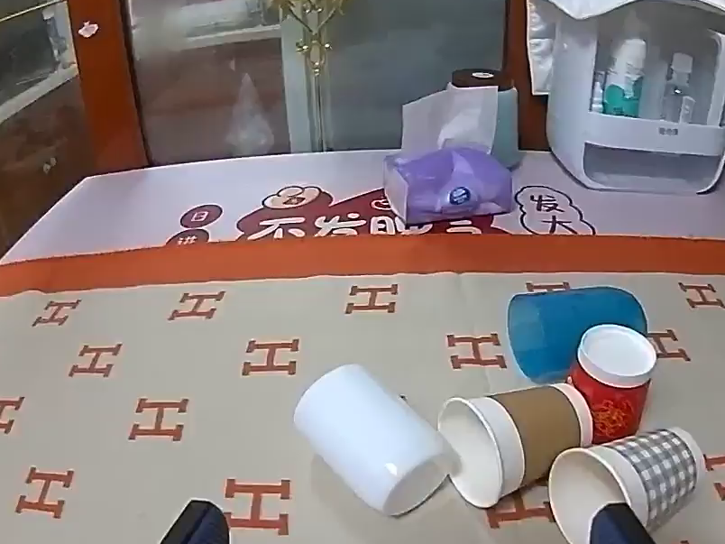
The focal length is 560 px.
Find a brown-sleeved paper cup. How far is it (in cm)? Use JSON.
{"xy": [514, 432], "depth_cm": 31.9}
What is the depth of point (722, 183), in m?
0.796
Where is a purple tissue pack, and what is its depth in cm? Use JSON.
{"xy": [446, 182], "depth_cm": 62.2}
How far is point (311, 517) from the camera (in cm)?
34.6
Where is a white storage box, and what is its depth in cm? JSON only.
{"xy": [645, 86], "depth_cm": 64.9}
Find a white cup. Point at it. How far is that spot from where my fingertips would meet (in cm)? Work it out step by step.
Where the fingertips would meet: at (412, 498), depth ≈ 13.1 cm
White cup: at (371, 437), depth ≈ 33.1 cm
Ahead = object depth − fingertip depth = 33.1 − 13.1 = 20.0 cm
Right of the fingertips ≈ -2.5 cm
Down from the fingertips ≈ 1.5 cm
Straight-line distance = √(ahead² + right² + down²) = √(20.0² + (-2.5)² + 1.5²) = 20.2 cm
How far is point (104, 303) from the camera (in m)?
0.521
